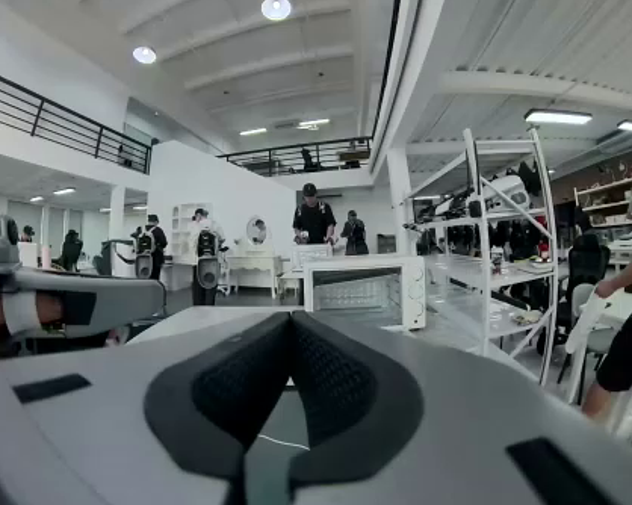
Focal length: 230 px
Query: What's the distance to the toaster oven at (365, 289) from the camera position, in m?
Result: 1.04 m.
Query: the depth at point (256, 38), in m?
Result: 3.39 m.
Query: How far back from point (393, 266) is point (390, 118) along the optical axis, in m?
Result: 1.82 m.
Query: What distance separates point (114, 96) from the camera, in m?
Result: 3.22 m.
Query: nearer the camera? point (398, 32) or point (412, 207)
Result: Point (398, 32).
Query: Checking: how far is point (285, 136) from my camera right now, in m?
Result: 6.27 m.
